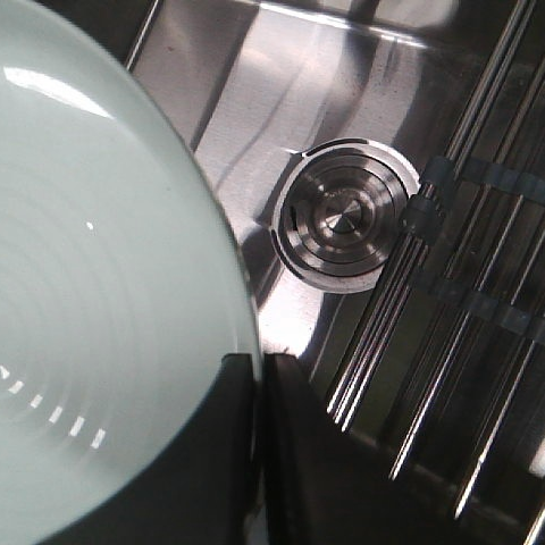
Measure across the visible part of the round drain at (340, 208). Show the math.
Physical span ~ 13.6 cm
Edges: (308, 282), (371, 140)
Span in pixels = sqrt((371 - 308)**2 + (282 - 140)**2) = 155 px
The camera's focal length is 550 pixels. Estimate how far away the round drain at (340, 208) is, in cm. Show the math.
Distance from the camera = focal length * physical span / span in pixels = 550 * 13.6 / 155 = 48.3 cm
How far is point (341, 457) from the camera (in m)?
0.08
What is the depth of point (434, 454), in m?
0.41
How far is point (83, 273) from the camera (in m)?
0.14
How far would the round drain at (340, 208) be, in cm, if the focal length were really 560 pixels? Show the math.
Distance from the camera = focal length * physical span / span in pixels = 560 * 13.6 / 155 = 49.1 cm
